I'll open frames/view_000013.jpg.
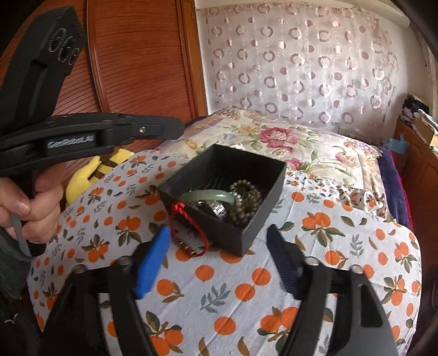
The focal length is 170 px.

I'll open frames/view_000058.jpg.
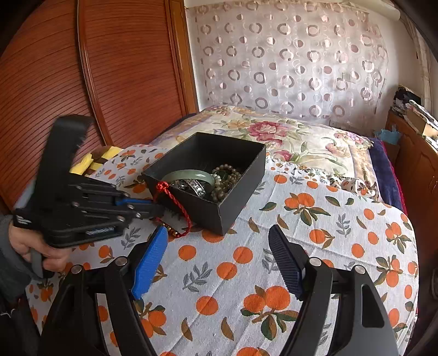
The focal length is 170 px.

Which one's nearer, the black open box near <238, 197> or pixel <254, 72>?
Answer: The black open box near <238, 197>
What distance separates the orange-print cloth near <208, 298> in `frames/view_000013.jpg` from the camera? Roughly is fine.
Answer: 0.15 m
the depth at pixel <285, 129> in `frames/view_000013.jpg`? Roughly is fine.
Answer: 1.05 m
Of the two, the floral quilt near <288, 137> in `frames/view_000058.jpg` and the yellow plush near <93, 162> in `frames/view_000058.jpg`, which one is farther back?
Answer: The floral quilt
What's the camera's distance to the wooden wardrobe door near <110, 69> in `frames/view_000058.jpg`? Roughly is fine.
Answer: 0.61 m
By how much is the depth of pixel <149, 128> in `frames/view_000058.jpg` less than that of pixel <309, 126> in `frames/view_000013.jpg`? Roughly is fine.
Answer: 0.66 m
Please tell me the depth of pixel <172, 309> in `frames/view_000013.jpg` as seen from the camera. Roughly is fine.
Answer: 0.14 m
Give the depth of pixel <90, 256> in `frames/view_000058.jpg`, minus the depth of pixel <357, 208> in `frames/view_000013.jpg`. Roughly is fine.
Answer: -0.31 m
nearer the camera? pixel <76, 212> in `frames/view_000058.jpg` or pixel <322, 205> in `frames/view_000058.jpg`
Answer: Pixel <76, 212> in `frames/view_000058.jpg`
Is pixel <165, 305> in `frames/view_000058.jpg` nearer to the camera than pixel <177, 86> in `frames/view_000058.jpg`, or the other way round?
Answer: Pixel <165, 305> in `frames/view_000058.jpg`
